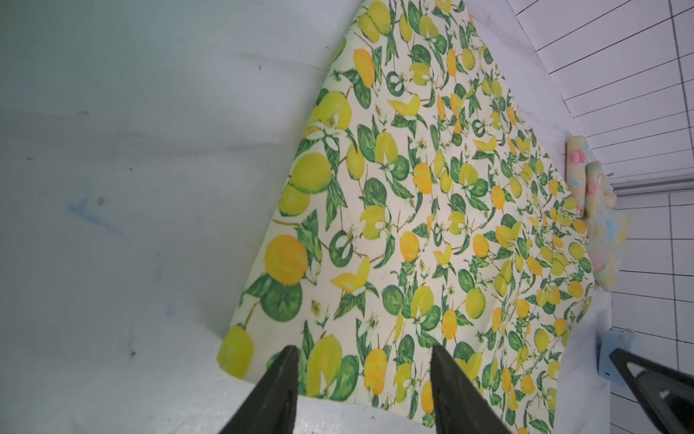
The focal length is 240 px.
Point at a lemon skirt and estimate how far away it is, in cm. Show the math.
Location: (425, 241)
Edge pixels: (380, 408), (488, 49)
Apparent size = sqrt((488 - 380)^2 + (408 - 49)^2) = 375 px
Physical size ≈ 33.5 cm
Distance from the camera = focal length * physical size / apparent size = 240 * 33.5 / 375 = 21.4 cm
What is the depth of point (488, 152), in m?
0.263
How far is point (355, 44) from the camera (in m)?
0.161
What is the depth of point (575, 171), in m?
0.404
